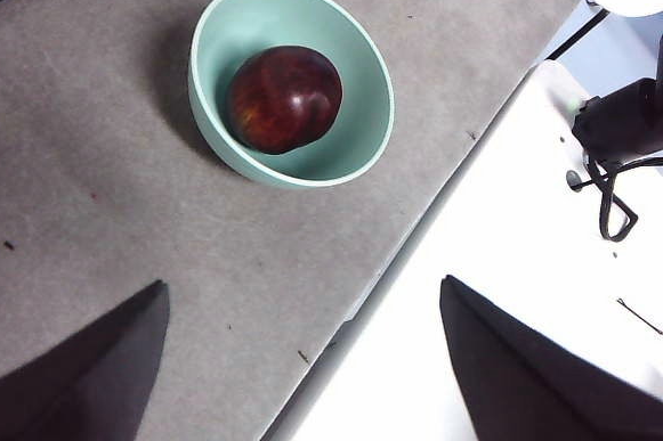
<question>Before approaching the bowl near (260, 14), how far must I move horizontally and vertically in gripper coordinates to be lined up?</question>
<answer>Left: 2.9 centimetres / up: 4.9 centimetres.</answer>
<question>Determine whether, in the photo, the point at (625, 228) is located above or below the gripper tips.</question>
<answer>Above.</answer>
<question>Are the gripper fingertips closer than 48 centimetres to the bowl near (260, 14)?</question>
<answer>Yes.</answer>
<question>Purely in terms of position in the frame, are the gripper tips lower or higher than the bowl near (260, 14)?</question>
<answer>Lower.</answer>
